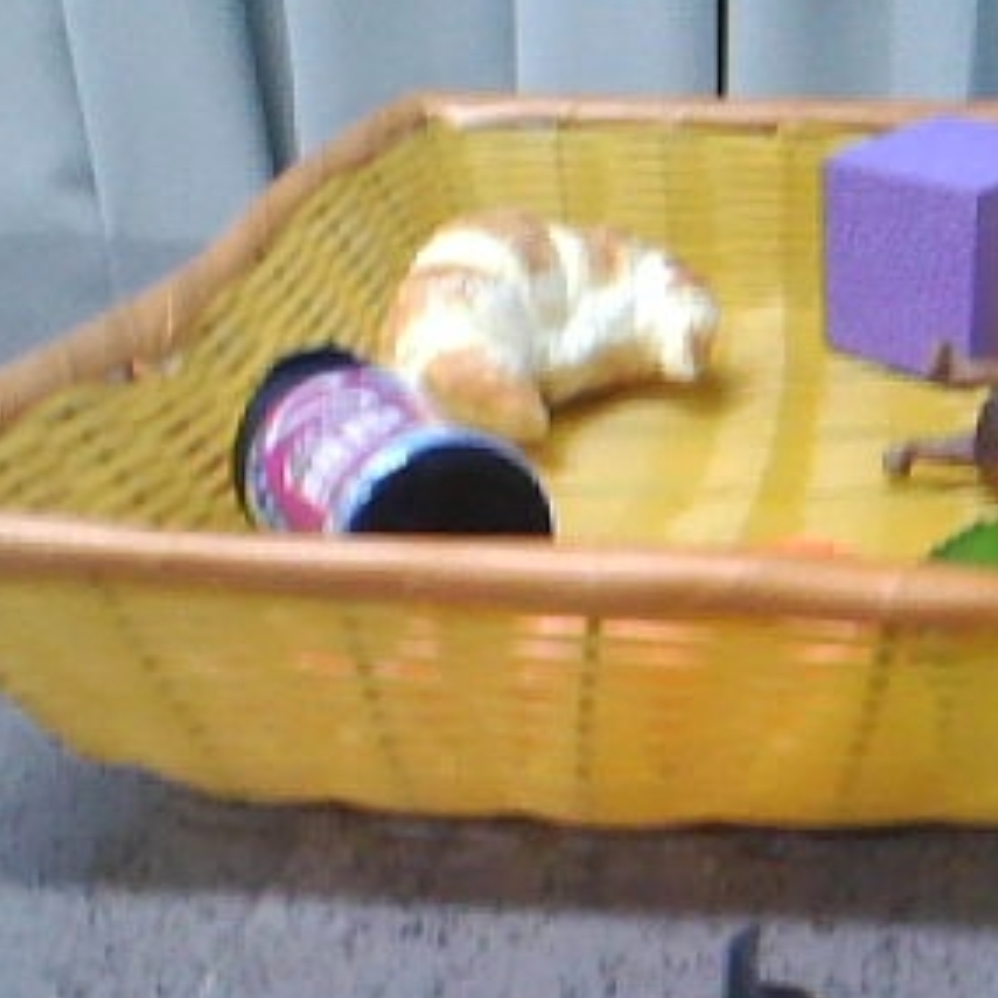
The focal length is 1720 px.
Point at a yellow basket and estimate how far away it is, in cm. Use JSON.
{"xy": [667, 663], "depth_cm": 26.5}
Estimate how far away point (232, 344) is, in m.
0.450
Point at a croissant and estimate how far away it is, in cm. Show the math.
Pixel: (527, 313)
Endpoints: (404, 278), (691, 381)
Apparent span = sqrt((691 - 404)^2 + (381 - 278)^2) = 305 px
True span: about 8.7 cm
Distance = focal length * true span / apparent span = 1720 * 8.7 / 305 = 49.1 cm
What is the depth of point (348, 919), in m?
0.292
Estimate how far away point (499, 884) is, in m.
0.301
